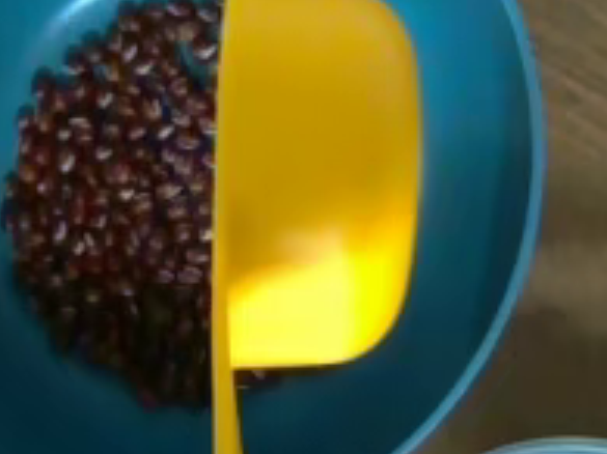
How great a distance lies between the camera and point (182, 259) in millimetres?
274

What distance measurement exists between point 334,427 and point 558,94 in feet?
0.419

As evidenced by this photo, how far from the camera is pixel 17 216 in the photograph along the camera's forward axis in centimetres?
28.0

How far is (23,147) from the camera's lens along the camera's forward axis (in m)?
0.283

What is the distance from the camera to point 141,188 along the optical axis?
0.909 ft

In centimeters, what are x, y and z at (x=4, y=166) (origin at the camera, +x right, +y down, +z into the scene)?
(-8.4, -1.7, 28.4)

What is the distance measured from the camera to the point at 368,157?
136 millimetres

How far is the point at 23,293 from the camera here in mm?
279

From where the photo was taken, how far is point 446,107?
0.843 feet

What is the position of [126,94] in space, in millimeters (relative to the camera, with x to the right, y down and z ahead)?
(-49, -36, 280)

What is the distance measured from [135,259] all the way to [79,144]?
0.117 feet

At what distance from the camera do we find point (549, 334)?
30.4cm

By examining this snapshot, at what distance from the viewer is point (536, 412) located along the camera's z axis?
30.3cm

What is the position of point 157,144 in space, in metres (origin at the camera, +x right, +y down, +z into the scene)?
(-0.040, -0.022, 0.278)

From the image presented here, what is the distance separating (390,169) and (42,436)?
0.152 m
